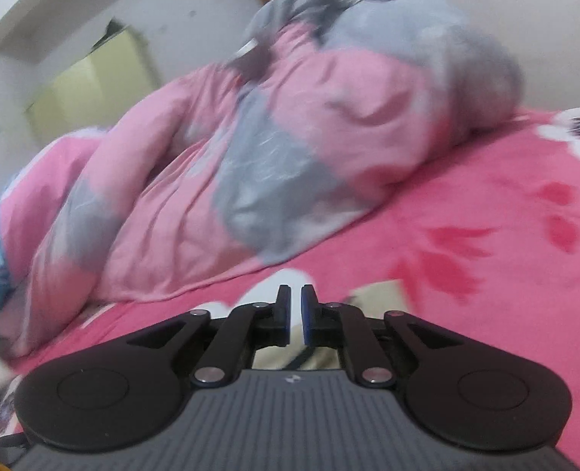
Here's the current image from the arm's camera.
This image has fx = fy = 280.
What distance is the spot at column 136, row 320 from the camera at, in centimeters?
Depth: 36.9 cm.
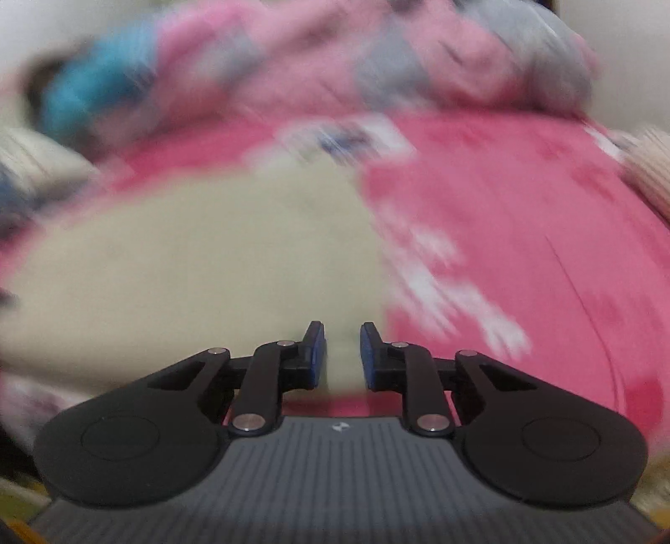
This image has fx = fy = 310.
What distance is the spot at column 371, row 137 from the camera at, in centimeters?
Depth: 46.9 cm.
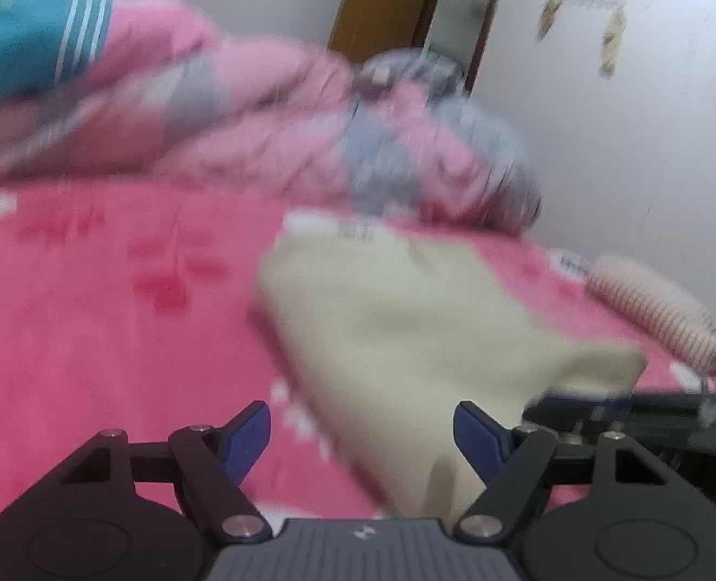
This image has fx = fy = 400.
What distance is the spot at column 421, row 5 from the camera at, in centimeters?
Depth: 245.7 cm.
